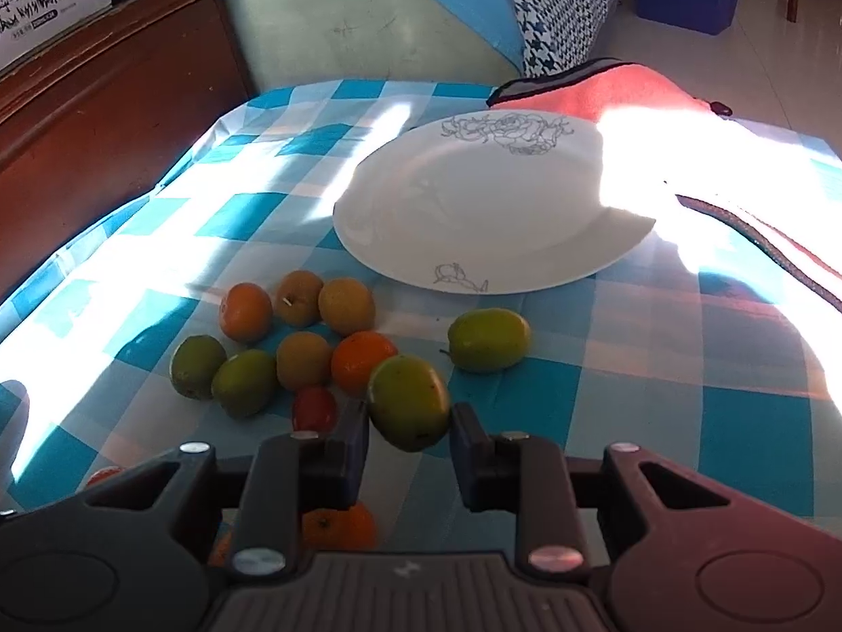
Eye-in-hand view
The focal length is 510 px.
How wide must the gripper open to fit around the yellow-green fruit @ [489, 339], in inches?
1.4in
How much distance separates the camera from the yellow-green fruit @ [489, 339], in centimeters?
21.0cm
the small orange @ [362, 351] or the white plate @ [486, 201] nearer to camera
the small orange
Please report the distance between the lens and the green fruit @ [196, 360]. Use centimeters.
23.4cm
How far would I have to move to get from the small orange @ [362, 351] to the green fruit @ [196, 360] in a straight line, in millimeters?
87mm
